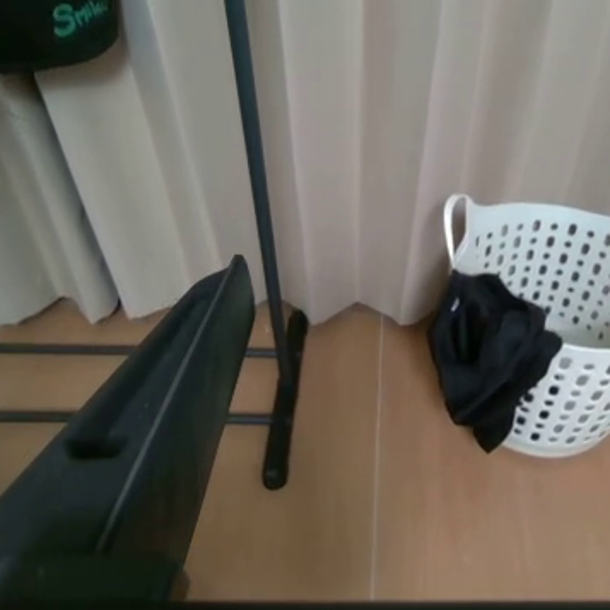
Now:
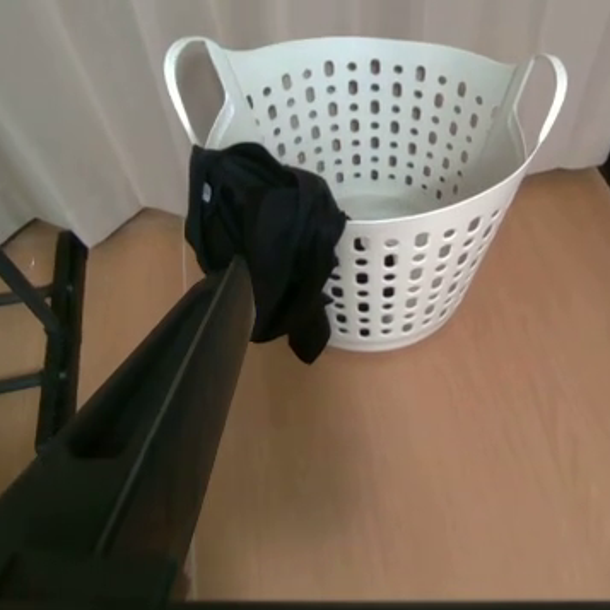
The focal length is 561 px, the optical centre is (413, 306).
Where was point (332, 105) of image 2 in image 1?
[530, 252]
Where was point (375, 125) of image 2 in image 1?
[559, 272]
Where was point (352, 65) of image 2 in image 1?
[555, 226]
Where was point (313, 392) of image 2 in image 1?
[483, 479]
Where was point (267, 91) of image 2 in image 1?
[490, 235]
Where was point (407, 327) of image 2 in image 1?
[571, 439]
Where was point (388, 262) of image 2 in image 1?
[579, 381]
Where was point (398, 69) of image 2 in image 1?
[591, 234]
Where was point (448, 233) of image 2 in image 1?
out of view
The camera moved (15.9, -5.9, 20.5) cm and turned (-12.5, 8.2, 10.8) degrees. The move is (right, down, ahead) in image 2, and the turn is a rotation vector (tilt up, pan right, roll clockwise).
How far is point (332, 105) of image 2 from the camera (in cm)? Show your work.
Same point in image 1: (530, 252)
Lens distortion: small
Corrected for the turn = (530, 252) rotated by (12.5, -8.2, -10.8) degrees = (428, 112)
Parallax in x = 428 - 332 = 96 px
Pixels from centre = 428 - 413 = 15 px
Depth = (focal length * move right - pixels from centre * move ahead) / parallax = (561 * 15.9 - 15 * 20.5) / 96 = (8919.9 - 307.5) / 96 = 8612.4 / 96 = 89.7 cm
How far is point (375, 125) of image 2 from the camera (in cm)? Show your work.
Same point in image 1: (559, 272)
Lens distortion: small
Corrected for the turn = (559, 272) rotated by (12.5, -8.2, -10.8) degrees = (460, 128)
Parallax in x = 460 - 375 = 85 px
Pixels from centre = 460 - 413 = 47 px
Depth = (focal length * move right - pixels from centre * move ahead) / parallax = (561 * 15.9 - 47 * 20.5) / 85 = (8919.9 - 963.5) / 85 = 7956.4 / 85 = 93.6 cm
